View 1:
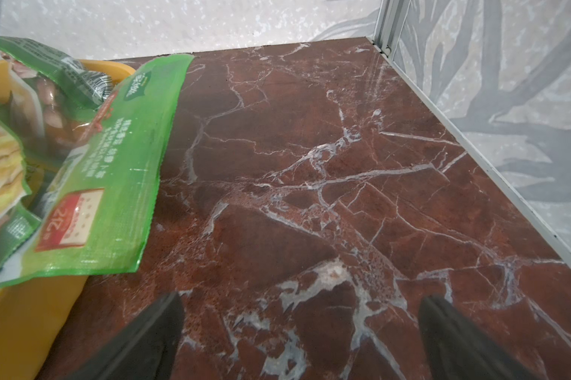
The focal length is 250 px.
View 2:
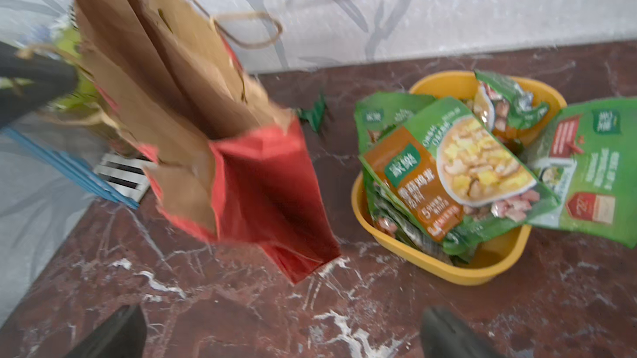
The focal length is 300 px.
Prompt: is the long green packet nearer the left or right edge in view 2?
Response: Right.

